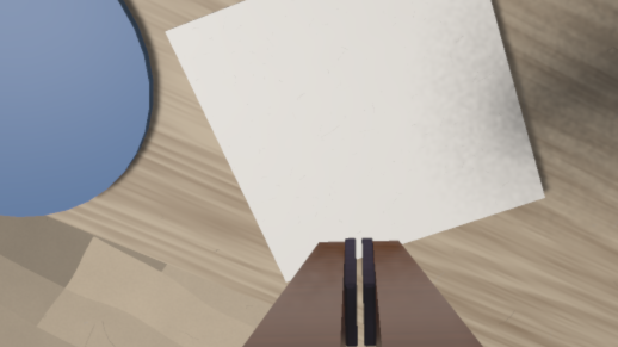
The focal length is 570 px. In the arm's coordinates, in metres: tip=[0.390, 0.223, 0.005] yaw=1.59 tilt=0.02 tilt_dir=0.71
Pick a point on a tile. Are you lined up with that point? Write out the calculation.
Tile: pixel (365, 98)
Spot straight below the gripper: (353, 130)
Error right in the picture: about 0.003 m
Error up in the picture: about 0.011 m
Picture right, in the arm's axes = (cos(yaw), sin(yaw)) = (cos(1.59), sin(1.59)) = (-0.019, 1.000)
Picture up, in the arm's axes = (-sin(yaw), cos(yaw)) = (-1.000, -0.019)
Move = error right * picture right + error up * picture up = 0.003 * (-0.019, 1.000) + 0.011 * (-1.000, -0.019) = (-0.011, 0.003) m
Target = tip + move = (0.390, 0.223) + (-0.011, 0.003) = (0.379, 0.226) m
Length of the move = sqrt((-0.011)^2 + 0.003^2) = 0.011 m
Lined up (within 0.02 m)? 0.011 < 0.02, so yes
